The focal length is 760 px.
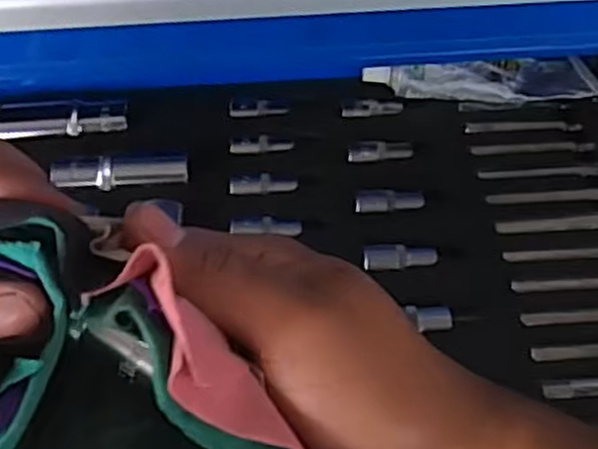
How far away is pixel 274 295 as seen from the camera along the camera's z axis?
0.679 feet

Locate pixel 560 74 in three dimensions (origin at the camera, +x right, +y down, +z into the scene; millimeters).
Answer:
(162, -93, 470)

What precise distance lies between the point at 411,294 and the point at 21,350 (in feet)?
0.716

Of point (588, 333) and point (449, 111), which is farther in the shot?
point (449, 111)

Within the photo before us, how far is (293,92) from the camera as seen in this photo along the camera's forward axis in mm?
479

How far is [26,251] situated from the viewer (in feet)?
0.664

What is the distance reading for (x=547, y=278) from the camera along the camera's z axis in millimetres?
377

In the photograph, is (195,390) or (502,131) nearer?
(195,390)

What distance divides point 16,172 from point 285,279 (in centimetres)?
8.5

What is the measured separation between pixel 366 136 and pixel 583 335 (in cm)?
16.8

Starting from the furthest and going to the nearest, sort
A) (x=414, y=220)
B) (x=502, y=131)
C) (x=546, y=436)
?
(x=502, y=131), (x=414, y=220), (x=546, y=436)

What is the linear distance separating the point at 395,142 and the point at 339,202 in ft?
0.189

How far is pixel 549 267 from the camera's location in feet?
1.250

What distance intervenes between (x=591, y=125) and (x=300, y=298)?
314 mm

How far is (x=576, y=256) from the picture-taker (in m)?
0.385

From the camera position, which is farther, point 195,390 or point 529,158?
point 529,158

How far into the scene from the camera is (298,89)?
48.1cm

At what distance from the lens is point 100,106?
46.2cm

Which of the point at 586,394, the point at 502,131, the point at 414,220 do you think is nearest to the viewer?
the point at 586,394

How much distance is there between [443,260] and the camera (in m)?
0.389

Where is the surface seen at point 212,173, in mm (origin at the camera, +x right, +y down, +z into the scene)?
(-49, -29, 431)

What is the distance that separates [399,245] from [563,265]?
8.2 centimetres

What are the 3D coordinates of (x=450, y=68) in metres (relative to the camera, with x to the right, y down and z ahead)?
(0.090, -0.093, 0.452)
